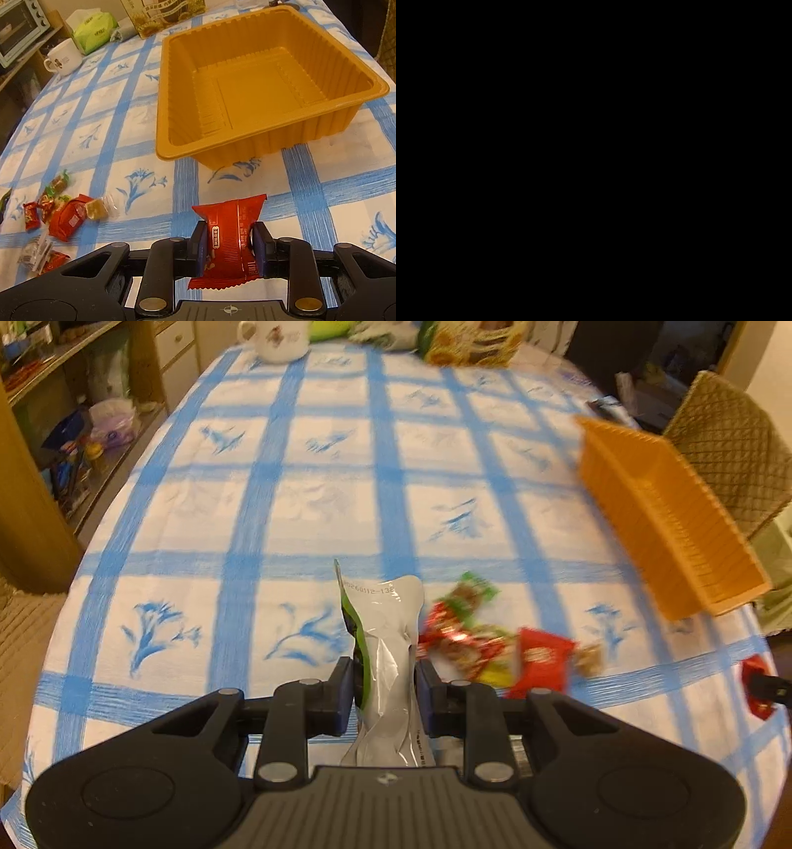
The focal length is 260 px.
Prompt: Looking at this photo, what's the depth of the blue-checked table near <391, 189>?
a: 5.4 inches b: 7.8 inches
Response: b

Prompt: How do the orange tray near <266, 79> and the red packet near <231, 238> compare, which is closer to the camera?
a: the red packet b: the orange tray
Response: a

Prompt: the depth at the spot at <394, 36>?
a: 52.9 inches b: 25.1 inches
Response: b

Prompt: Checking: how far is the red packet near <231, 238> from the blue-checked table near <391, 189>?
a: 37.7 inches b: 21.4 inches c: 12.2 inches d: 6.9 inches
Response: d

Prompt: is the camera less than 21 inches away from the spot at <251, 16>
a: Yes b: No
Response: a

